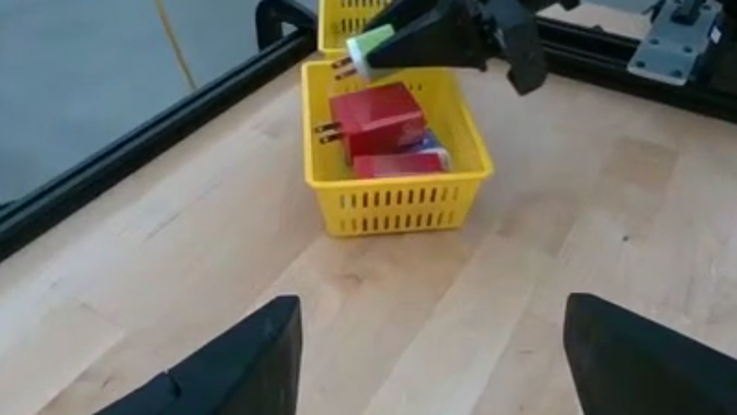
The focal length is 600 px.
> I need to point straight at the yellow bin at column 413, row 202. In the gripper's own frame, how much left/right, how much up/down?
1.3cm to the right, then 6.7cm down
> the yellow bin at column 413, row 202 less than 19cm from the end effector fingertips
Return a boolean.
False
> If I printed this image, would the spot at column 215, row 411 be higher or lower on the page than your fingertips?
Lower
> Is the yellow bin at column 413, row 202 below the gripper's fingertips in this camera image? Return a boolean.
False
